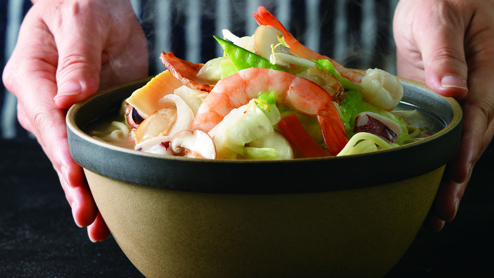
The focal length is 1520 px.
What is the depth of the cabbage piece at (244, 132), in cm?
76.9
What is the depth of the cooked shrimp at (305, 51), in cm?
85.3
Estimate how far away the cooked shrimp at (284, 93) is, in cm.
78.8
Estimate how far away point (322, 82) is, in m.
0.809
